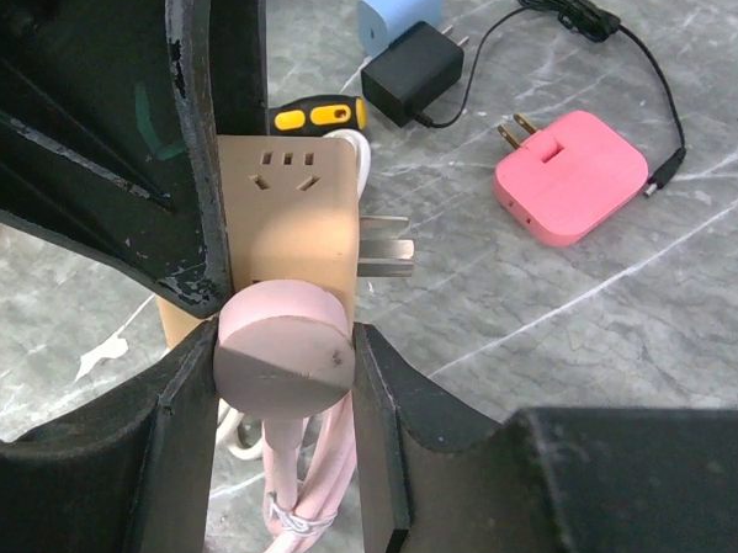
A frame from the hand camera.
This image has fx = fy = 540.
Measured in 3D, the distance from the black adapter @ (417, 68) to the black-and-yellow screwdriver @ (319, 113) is 6.0 centimeters.
